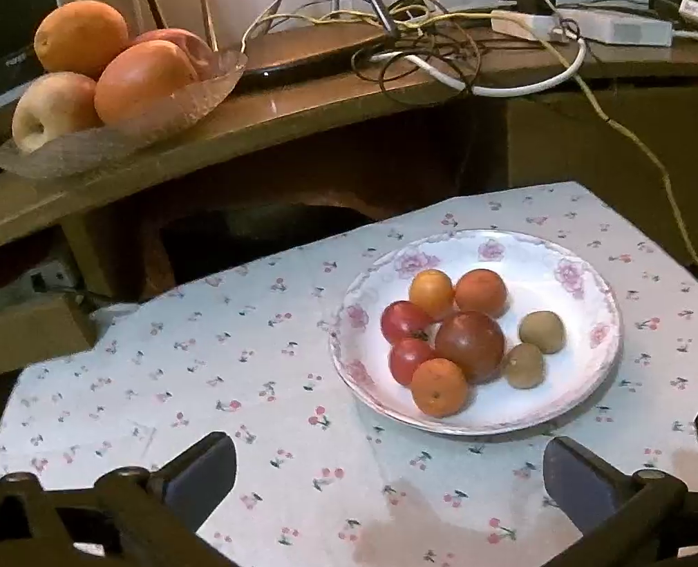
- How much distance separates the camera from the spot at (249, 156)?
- Around 20.3 inches.
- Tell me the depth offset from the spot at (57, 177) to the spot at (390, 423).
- Around -2.6 inches.
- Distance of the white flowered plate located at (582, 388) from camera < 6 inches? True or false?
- False.
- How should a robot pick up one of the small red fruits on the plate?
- It should close its fingers slowly and grip gently so the fruit isn't squashed or bruised.
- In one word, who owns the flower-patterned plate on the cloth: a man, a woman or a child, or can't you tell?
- Unknown
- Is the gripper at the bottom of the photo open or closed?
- The gripper is open, with a wide gap between its two fingers.
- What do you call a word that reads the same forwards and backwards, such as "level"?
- It is called a palindrome.
